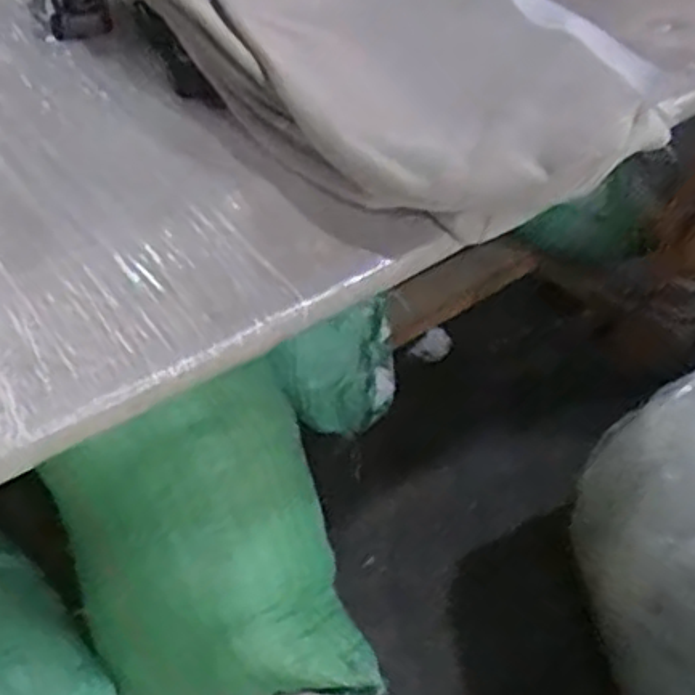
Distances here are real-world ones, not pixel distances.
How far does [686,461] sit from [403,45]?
602mm

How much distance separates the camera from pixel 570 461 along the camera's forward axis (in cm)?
148.7

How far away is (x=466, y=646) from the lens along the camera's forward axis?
120.9 centimetres

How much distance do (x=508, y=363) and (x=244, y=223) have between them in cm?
114.3

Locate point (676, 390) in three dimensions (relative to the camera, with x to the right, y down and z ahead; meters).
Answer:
(0.397, 0.053, 1.092)

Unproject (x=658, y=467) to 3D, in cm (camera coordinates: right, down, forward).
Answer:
(36.0, 14.0, 104.3)

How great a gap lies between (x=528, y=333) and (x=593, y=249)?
19.3 cm

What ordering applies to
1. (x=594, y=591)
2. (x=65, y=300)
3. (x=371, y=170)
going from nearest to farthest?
(x=65, y=300) → (x=371, y=170) → (x=594, y=591)

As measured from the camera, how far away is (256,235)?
56.9 centimetres

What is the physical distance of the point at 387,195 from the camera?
0.579 m

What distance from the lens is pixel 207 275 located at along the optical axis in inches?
21.41

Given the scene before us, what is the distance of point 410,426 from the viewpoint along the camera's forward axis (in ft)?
4.873

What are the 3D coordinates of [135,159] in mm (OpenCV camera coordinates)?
(-145, -128, 616)

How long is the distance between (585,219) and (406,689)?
0.924 meters

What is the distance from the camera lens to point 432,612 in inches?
49.30

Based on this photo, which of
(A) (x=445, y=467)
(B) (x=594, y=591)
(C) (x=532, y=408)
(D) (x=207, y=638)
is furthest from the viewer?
(C) (x=532, y=408)

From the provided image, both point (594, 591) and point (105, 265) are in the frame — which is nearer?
point (105, 265)

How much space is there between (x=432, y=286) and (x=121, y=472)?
0.860 metres

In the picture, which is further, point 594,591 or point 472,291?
point 472,291

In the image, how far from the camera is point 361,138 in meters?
0.586

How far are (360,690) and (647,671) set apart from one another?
0.337m

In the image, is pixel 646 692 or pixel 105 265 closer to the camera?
pixel 105 265

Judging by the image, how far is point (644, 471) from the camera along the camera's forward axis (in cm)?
106.3
